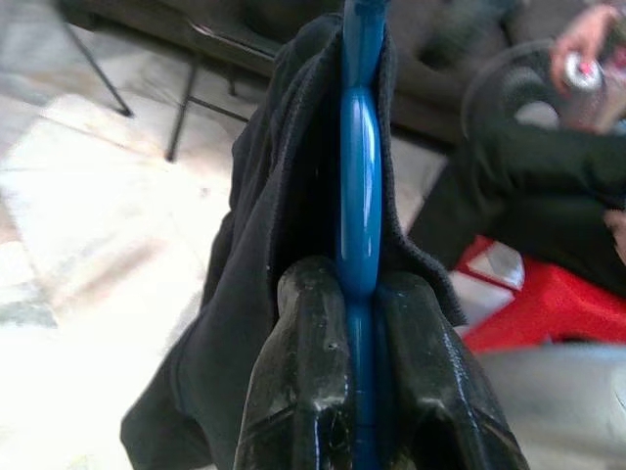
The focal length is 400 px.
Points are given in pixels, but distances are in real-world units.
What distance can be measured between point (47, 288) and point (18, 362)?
0.499 ft

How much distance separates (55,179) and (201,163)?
0.358 meters

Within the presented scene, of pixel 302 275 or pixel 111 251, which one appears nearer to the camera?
pixel 302 275

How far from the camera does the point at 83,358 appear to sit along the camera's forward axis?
2.448ft

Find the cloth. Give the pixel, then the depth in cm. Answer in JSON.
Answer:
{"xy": [279, 207], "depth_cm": 10.2}

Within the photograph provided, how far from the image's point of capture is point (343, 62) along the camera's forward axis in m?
0.092

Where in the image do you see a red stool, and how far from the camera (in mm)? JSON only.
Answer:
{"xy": [549, 295], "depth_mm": 676}

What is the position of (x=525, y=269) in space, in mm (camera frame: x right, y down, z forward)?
(392, 60, 752)

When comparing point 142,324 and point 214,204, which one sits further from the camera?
point 214,204

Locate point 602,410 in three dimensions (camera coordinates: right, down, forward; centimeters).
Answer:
(19.0, 11.5, 26.7)

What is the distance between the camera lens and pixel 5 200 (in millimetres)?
889

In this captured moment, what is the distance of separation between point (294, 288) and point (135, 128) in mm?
1223

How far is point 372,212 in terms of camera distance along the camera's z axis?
0.274 feet

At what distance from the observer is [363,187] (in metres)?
0.084

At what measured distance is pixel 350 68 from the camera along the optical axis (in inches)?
3.54

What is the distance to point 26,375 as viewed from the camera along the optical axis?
0.703 metres

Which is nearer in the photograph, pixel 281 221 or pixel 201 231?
pixel 281 221

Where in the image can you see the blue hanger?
(361,147)

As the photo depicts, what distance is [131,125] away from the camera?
3.734 ft

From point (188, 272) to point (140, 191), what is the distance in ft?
0.876

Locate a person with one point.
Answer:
[549,186]
